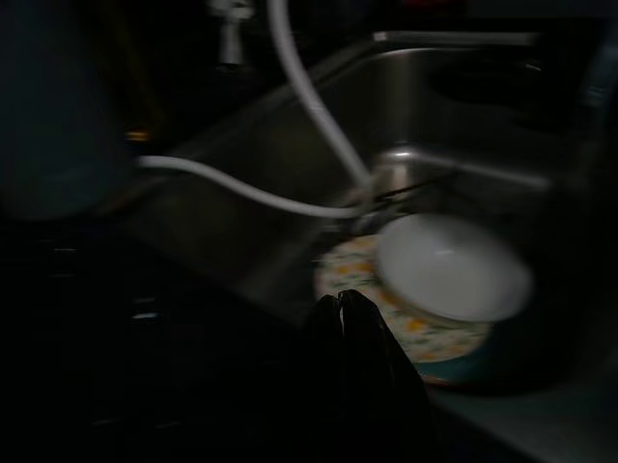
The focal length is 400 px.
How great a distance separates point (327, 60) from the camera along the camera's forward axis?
0.50 metres

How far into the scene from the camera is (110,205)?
29.9cm

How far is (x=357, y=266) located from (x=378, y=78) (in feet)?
0.93

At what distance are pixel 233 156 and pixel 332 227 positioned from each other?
0.18m

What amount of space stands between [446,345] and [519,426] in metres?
0.22

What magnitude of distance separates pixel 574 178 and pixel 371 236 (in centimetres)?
28.1

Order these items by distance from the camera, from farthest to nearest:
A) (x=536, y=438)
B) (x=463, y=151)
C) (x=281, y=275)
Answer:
(x=463, y=151)
(x=281, y=275)
(x=536, y=438)

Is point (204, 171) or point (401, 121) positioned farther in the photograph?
point (401, 121)

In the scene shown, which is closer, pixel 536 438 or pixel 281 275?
pixel 536 438

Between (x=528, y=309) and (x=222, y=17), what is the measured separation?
0.44 meters

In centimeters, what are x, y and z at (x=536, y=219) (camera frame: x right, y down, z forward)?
(28.8, -1.2, 50.1)

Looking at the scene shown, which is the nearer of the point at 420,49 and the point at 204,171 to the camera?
the point at 204,171

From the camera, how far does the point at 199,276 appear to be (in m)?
0.22

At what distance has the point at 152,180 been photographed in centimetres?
32.8

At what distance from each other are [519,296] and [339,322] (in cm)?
35.5

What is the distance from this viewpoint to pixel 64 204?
0.876 ft

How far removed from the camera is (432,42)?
53.3 cm

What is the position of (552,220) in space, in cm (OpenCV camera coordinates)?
(30.3, -1.1, 49.1)

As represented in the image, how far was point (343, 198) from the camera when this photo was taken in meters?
0.56

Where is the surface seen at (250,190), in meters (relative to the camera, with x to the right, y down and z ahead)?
(-0.059, -0.037, 0.376)

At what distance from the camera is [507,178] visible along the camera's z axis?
1.849ft

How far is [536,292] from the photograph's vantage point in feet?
1.36

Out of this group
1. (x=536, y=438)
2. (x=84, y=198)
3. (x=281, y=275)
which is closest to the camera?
(x=536, y=438)
